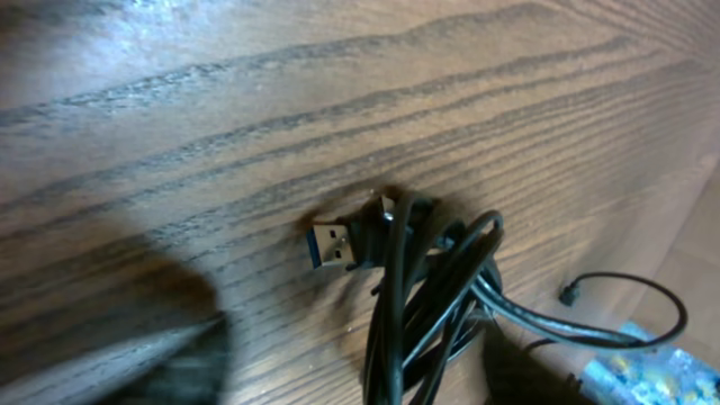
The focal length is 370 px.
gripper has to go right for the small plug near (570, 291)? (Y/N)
Y
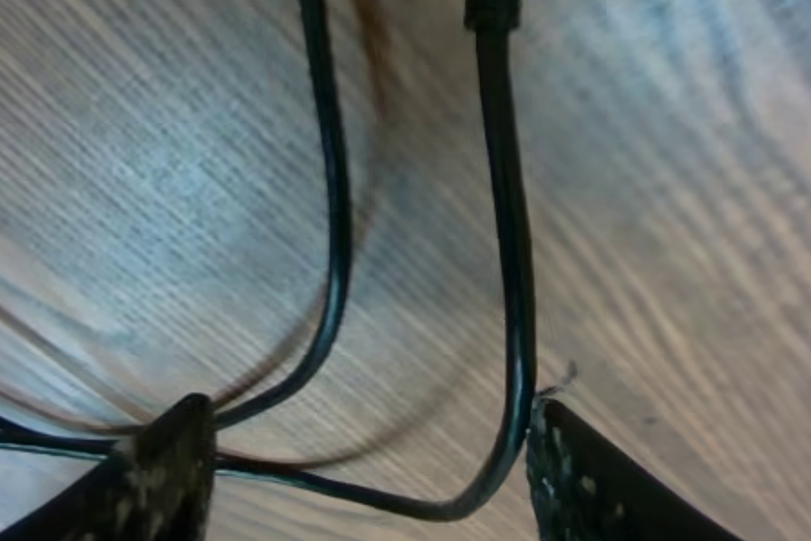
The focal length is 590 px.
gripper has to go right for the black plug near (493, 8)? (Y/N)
Y
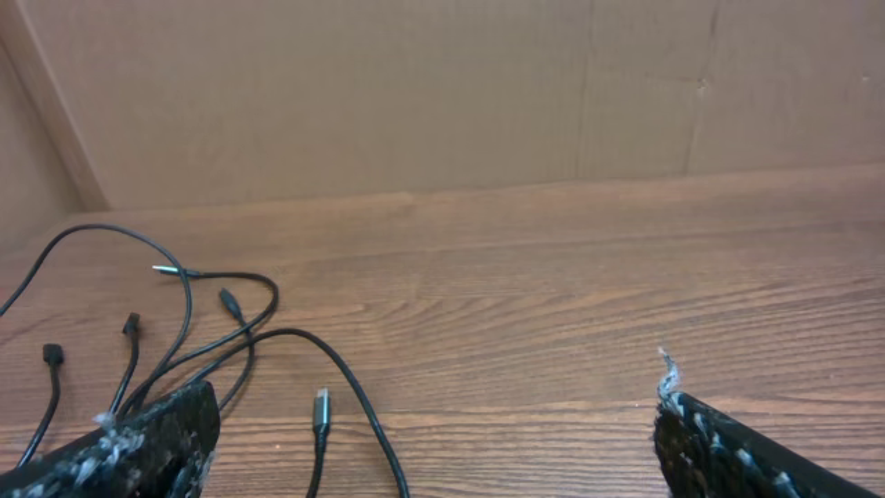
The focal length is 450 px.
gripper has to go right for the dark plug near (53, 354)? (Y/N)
N
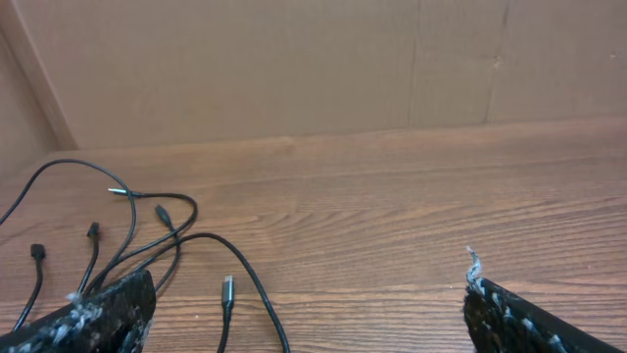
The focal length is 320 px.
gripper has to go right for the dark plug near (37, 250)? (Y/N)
N
